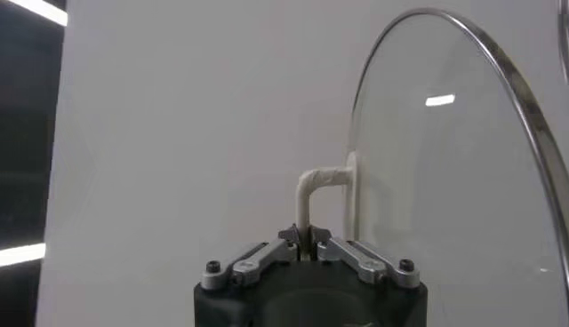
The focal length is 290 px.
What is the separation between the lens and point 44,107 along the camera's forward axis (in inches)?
61.09

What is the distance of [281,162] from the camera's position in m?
0.550

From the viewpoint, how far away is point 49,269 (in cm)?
68.4

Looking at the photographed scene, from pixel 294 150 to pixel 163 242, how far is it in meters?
0.337

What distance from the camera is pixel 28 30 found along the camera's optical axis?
1.479m

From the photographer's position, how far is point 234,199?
22.20 inches

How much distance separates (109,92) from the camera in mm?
679

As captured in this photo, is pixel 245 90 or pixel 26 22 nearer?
pixel 245 90

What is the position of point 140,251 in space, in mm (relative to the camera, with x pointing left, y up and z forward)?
(311, -186, 621)

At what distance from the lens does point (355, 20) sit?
53.5 centimetres

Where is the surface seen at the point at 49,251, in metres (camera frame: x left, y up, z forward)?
(0.563, -0.205, 0.689)

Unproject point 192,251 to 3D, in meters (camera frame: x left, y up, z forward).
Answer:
(0.188, -0.175, 0.588)

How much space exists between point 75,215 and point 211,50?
49.5 cm

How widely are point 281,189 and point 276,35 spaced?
11.99 inches

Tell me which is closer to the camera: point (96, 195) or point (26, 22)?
point (96, 195)

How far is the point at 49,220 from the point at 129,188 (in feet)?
0.812

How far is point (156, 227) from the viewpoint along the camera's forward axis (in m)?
0.616

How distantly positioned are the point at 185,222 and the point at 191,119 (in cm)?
21.5

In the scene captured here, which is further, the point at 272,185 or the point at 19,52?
the point at 19,52

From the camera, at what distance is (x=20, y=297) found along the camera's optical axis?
148.3 cm

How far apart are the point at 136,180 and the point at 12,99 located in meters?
1.342
